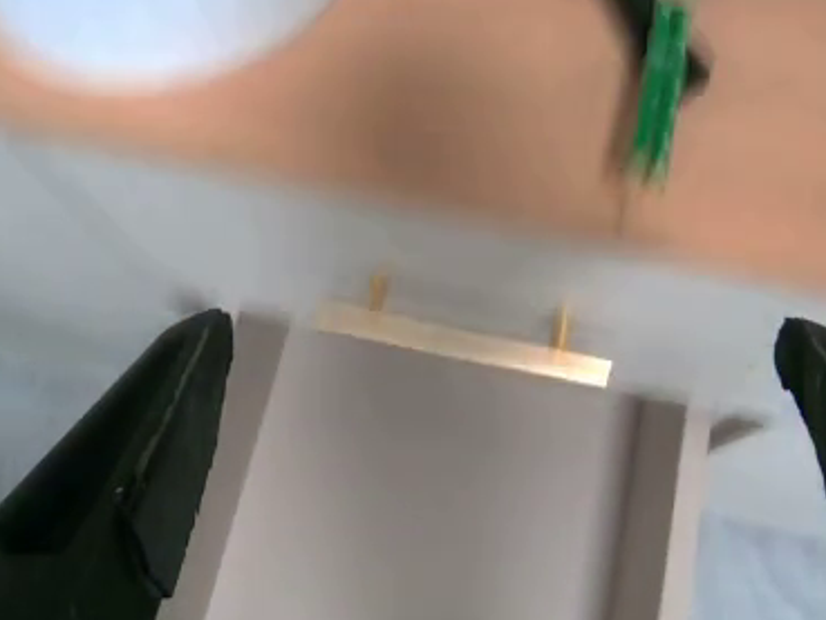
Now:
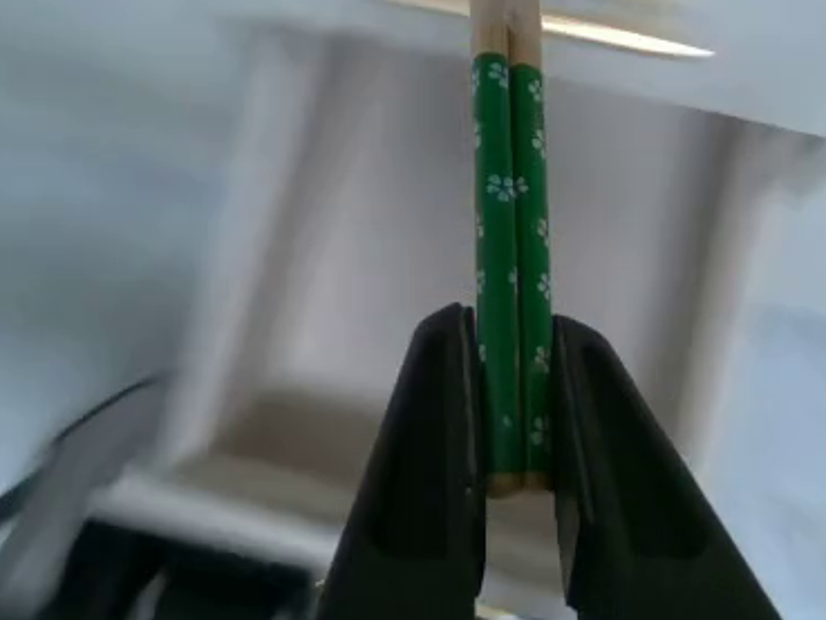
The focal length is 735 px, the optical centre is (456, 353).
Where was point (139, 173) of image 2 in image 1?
[62, 383]
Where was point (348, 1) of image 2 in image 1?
[271, 305]
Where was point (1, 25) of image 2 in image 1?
out of view
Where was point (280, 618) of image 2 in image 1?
out of view
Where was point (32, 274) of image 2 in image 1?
out of view
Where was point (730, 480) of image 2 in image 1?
out of view
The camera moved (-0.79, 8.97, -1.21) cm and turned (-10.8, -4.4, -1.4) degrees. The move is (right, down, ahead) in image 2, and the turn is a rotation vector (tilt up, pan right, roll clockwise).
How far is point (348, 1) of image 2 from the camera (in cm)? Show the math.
Match in image 1: (271, 305)
Lens distortion: small
Corrected for the turn = (271, 305) rotated by (10.8, 4.4, 1.4) degrees = (328, 160)
Parallax in y = 160 - 1 = 159 px
Pixels from centre = 160 - 353 = -193 px
Depth = (focal length × move down - pixels from centre × move ahead) / parallax = (735 × 8.97 - (-193) × (-1.21)) / 159 = (6592.95 - 233.53) / 159 = 6359.42 / 159 = 40.0 cm
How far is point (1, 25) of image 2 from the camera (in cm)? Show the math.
Match in image 1: out of view, so can't triangulate
Depth ≈ 54.0 cm
